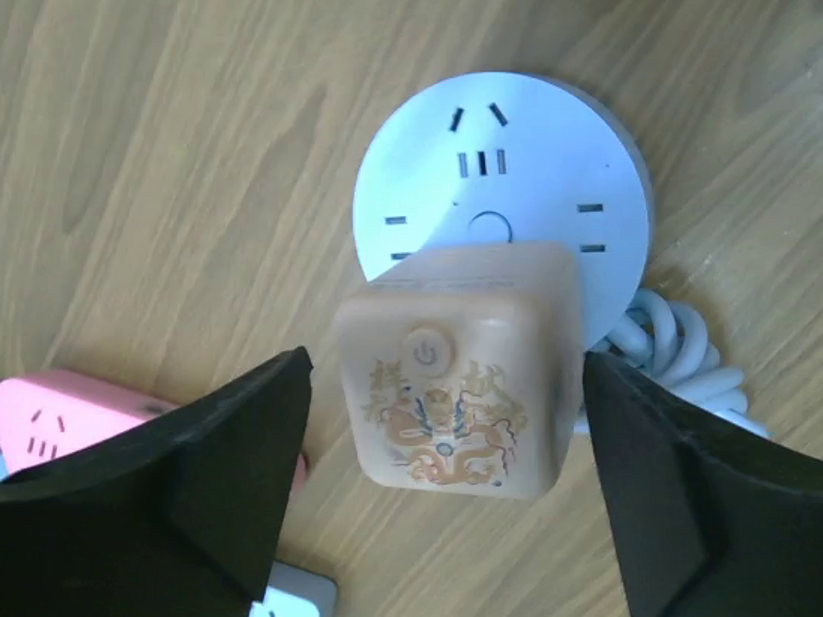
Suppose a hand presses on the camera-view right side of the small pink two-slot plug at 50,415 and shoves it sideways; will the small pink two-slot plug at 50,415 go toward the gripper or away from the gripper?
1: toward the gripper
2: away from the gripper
2: away from the gripper
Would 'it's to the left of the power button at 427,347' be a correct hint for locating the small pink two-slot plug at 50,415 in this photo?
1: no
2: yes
2: yes
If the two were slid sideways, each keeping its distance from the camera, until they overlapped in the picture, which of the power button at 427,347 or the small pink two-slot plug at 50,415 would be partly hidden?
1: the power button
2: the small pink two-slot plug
2: the small pink two-slot plug
